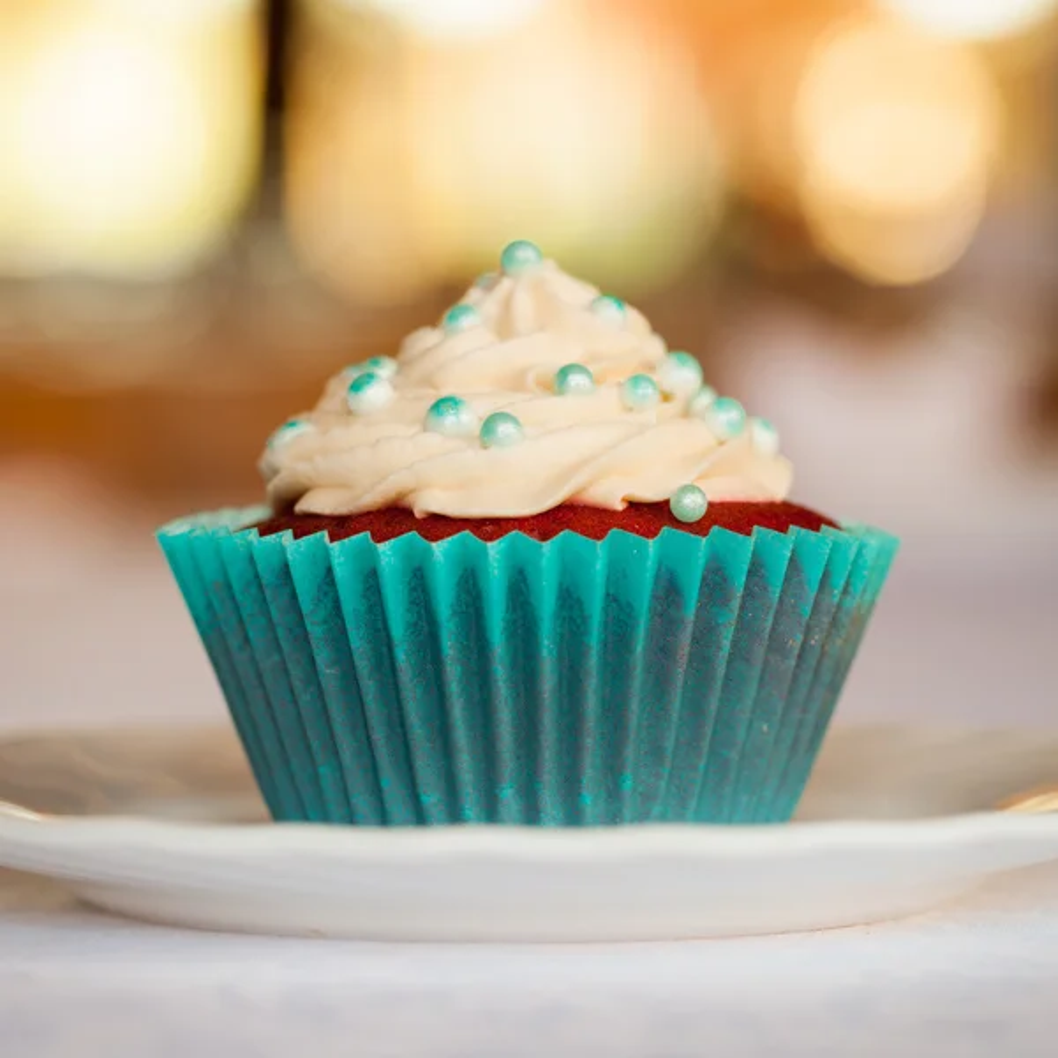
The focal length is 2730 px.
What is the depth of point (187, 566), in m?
0.267
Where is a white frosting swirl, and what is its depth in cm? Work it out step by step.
Location: (547, 420)
Edge pixels: (267, 452), (748, 425)
Apparent span = sqrt((748 - 267)^2 + (452 - 425)^2) = 482 px
Actual span ≈ 4.7 cm
Distance = focal length * actual span / apparent span = 2730 * 4.7 / 482 = 26.6 cm
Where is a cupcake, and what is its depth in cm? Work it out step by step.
Location: (529, 581)
Edge pixels: (175, 575), (879, 591)
Apparent span = sqrt((879 - 175)^2 + (591 - 575)^2) = 704 px
Actual span ≈ 6.6 cm
Distance = focal length * actual span / apparent span = 2730 * 6.6 / 704 = 25.6 cm
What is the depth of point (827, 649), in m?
0.267
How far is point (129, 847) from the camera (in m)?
0.217
